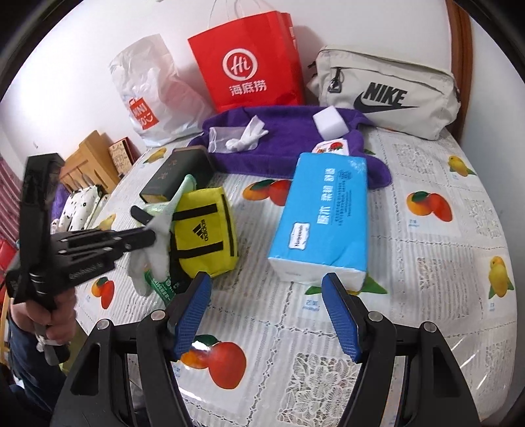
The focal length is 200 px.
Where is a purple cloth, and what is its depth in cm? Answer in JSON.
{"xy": [292, 135], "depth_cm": 38.0}
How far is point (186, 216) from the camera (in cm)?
22.7
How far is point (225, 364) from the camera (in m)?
0.169
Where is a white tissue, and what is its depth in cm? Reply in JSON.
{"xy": [330, 125], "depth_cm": 31.6}
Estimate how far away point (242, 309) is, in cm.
20.3
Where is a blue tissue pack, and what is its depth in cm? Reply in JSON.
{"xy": [321, 236], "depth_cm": 17.3}
